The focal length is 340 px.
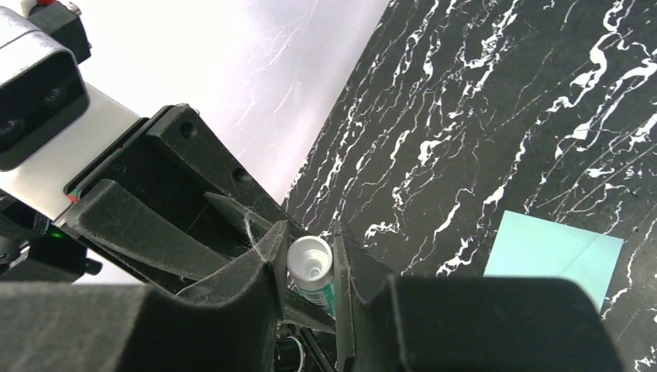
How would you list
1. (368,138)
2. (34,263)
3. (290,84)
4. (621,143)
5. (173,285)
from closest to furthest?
(173,285)
(34,263)
(621,143)
(368,138)
(290,84)

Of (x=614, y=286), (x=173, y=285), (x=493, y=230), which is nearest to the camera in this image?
(x=173, y=285)

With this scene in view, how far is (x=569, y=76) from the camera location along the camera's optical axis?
0.380m

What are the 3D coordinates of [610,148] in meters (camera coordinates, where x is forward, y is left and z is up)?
(0.336, -0.285, 0.042)

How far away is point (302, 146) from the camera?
28.53 inches

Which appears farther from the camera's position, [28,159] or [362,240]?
[362,240]

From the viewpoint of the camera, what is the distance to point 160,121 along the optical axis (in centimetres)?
15.3

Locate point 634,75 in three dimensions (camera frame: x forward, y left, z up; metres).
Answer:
(0.338, -0.310, 0.116)

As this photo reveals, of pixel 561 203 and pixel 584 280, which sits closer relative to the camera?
pixel 584 280

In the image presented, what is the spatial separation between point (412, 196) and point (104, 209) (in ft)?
1.380

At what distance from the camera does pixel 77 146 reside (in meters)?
0.143

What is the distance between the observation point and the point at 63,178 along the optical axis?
14.0cm

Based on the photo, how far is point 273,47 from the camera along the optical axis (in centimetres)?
61.7

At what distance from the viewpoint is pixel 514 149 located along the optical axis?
0.405 meters

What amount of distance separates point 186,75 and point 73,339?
612 mm

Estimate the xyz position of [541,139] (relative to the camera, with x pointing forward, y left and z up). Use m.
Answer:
(0.385, -0.245, 0.058)

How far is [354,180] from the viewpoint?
58.9 cm

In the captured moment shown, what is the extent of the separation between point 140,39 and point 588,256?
0.644 meters

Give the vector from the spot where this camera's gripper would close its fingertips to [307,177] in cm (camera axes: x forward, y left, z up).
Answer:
(53.9, 3.5, 4.3)

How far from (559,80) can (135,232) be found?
452 millimetres

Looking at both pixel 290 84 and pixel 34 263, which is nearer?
pixel 34 263

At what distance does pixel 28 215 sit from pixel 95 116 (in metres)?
0.109

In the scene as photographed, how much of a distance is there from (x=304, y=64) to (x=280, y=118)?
11.6cm

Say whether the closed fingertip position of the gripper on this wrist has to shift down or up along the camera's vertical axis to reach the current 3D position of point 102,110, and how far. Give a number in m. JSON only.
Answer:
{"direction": "up", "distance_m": 0.054}

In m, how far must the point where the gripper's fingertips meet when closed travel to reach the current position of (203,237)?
0.069

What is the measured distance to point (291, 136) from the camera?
2.374 ft

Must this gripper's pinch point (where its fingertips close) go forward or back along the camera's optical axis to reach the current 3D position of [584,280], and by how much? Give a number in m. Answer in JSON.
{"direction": "forward", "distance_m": 0.175}
